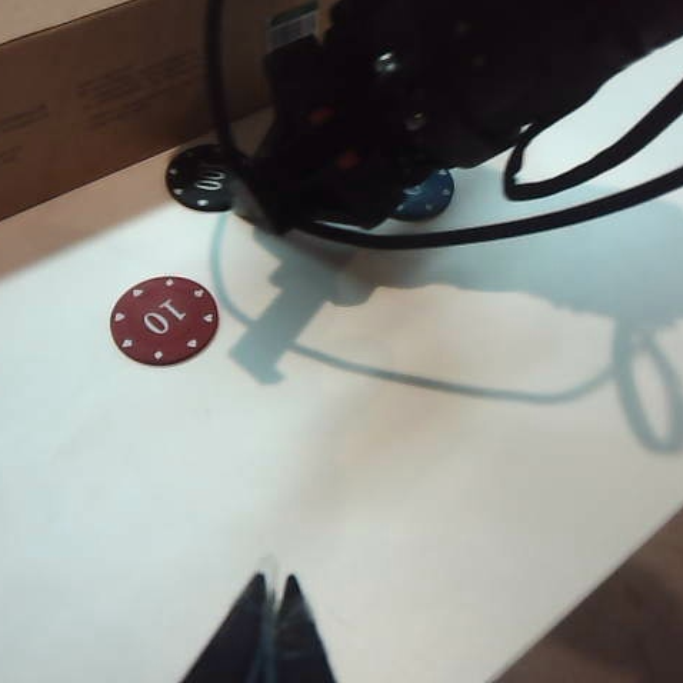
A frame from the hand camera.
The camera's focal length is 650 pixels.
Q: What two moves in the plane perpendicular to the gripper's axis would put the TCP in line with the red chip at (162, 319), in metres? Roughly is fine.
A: left by 0.06, down by 0.03
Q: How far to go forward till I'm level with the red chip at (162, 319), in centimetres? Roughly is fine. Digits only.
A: 15
